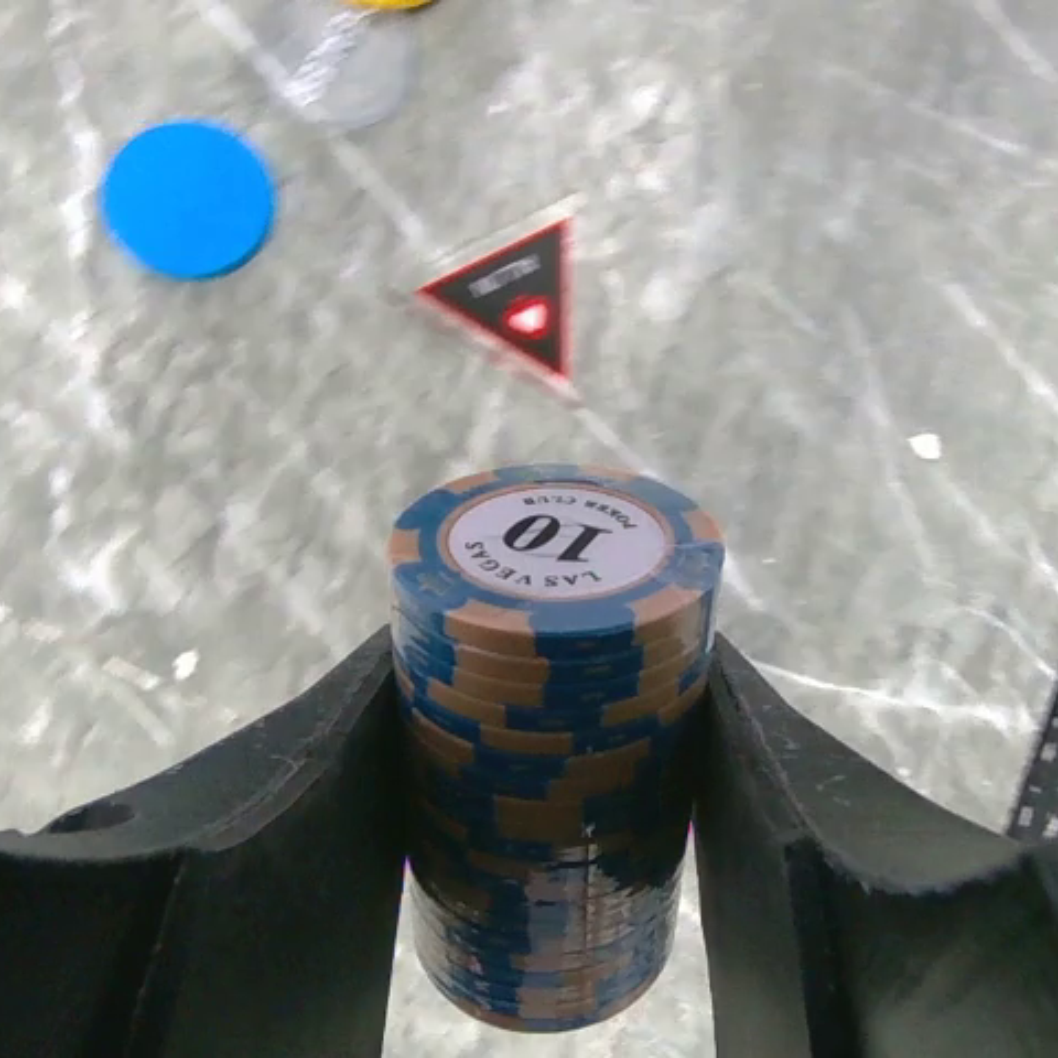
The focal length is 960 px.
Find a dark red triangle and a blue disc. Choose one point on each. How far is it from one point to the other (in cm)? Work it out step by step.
Dark red triangle: pixel (497, 296), depth ≈ 30.4 cm
Blue disc: pixel (186, 177), depth ≈ 29.1 cm
Difference in the image plane ≈ 10.1 cm
Depth difference = 30.4 − 29.1 = 1.3 cm
Total distance = √(difference in the image plane² + depth difference²) = √(10.1² + 1.3²) = 10.2 cm
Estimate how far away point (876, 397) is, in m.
0.32
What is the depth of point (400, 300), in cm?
30.1
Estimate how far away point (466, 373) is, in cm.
30.1
